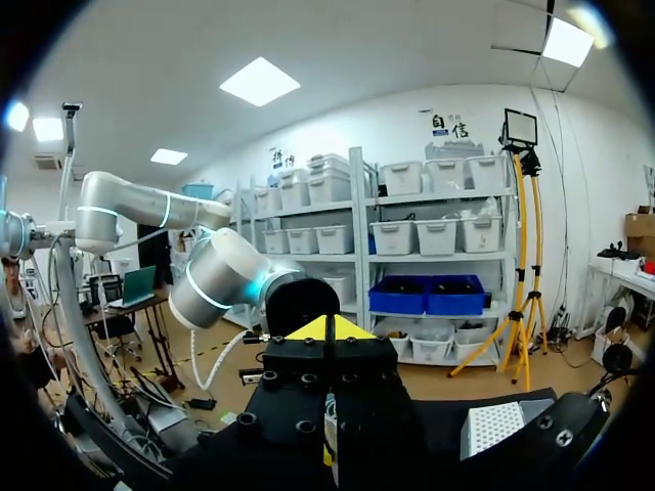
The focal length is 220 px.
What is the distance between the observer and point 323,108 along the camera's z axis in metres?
2.266

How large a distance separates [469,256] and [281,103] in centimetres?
237.1

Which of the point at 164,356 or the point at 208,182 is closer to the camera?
the point at 164,356

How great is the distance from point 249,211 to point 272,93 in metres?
1.333

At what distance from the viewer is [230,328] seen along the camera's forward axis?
2382 millimetres

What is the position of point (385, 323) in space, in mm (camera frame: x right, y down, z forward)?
(466, 743, 1749)

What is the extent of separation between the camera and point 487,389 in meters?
0.921

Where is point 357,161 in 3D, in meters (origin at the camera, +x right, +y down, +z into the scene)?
(0.196, -0.593, 1.570)

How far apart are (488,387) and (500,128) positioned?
2.232 metres

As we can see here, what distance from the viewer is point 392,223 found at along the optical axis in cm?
141.4

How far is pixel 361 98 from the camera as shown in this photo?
205.4 centimetres

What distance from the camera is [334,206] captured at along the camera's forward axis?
169.2cm

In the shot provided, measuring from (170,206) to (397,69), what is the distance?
6.905ft

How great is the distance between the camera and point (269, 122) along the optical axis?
2466mm

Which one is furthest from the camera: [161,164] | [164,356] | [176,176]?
[176,176]

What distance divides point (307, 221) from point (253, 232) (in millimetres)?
602

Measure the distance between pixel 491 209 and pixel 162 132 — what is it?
3.591 m

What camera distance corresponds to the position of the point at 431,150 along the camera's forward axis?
177.0cm

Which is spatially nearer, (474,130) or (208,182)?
(474,130)

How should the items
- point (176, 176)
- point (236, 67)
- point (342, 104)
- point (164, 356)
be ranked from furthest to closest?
point (176, 176) > point (342, 104) > point (164, 356) > point (236, 67)

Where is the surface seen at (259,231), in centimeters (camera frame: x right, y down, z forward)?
(-84.5, -8.3, 242.4)

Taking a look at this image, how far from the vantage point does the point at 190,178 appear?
3913 mm
